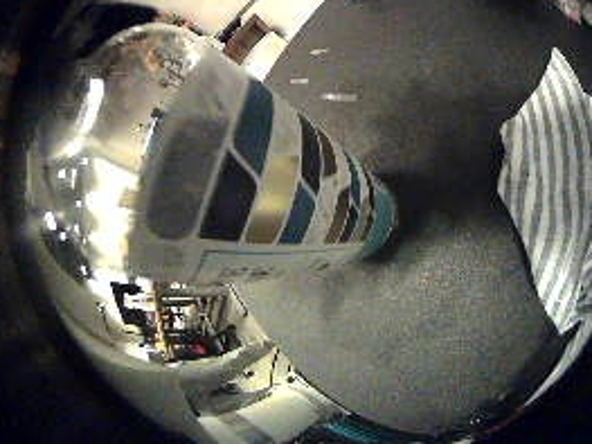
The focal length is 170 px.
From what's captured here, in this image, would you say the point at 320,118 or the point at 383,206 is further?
the point at 320,118

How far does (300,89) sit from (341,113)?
101 mm

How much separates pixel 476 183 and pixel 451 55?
0.130 m

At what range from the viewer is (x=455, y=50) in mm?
52

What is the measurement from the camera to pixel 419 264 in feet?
0.323

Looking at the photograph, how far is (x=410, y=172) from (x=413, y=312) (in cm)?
10.3

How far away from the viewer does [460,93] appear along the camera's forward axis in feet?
0.209

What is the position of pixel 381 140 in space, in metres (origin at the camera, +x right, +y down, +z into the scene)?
(0.070, -0.064, 0.116)

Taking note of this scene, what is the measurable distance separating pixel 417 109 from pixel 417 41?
0.325 feet

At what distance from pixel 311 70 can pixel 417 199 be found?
23.1 centimetres

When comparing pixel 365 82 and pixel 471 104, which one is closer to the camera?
pixel 471 104

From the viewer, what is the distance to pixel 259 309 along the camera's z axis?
21.3cm

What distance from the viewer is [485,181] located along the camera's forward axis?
6.5cm

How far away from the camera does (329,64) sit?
158 millimetres

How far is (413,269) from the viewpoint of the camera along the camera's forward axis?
10.2cm

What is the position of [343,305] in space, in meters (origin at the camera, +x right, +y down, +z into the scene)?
(0.036, 0.072, 0.138)

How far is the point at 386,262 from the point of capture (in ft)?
0.378

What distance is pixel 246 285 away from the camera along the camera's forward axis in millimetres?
234

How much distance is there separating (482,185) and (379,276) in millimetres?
97

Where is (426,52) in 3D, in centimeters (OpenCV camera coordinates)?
(12.3, -15.6, 7.3)

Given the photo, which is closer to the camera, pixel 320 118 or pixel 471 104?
pixel 471 104
